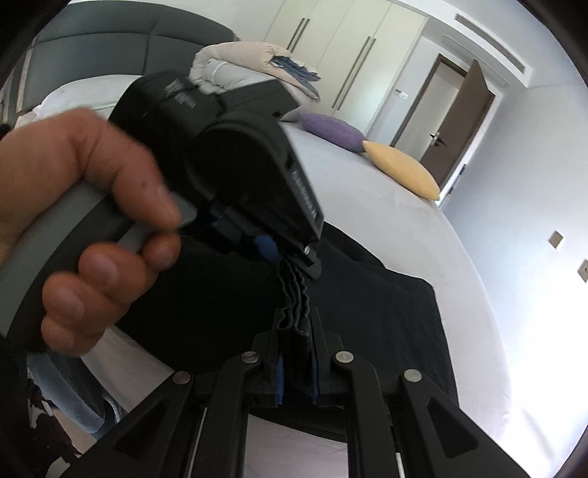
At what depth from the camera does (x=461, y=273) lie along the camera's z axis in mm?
528

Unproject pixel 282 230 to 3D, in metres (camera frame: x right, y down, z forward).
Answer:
(-0.006, -0.010, 0.123)

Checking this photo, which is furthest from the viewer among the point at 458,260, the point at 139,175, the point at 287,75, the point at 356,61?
the point at 356,61

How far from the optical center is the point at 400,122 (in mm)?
2331

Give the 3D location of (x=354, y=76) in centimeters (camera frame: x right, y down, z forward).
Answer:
(61.3, -172.1, 170.1)

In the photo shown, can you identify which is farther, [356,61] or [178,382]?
[356,61]

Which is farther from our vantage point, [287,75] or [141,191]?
[287,75]

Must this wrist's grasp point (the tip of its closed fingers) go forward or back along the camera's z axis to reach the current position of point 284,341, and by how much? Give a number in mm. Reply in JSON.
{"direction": "back", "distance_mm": 38}

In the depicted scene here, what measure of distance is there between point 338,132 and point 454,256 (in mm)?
756

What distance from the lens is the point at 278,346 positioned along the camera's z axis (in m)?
0.09

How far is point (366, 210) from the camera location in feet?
1.85

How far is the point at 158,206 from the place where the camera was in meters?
0.08

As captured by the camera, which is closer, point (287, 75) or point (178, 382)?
point (178, 382)

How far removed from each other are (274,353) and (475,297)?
64.1 centimetres

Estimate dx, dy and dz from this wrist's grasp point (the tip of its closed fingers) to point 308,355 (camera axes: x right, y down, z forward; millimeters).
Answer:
(5, 8, -41)

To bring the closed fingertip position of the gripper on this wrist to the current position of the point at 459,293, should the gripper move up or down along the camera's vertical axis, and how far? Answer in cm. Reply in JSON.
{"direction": "down", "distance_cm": 7.2}

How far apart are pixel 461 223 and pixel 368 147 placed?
1.89 meters

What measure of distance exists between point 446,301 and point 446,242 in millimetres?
353

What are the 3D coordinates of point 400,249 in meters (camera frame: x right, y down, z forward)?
(0.245, -0.001, 0.477)

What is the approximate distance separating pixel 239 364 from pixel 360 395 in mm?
44

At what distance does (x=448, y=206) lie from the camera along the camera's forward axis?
2.39 metres

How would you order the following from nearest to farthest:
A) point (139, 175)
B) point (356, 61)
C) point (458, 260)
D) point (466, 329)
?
point (139, 175) < point (466, 329) < point (458, 260) < point (356, 61)

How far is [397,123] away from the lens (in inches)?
91.94

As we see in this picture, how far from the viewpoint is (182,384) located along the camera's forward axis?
6.0cm

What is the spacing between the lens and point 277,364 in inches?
2.99

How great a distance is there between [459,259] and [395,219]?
0.28m

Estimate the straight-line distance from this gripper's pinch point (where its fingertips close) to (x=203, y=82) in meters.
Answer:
1.21
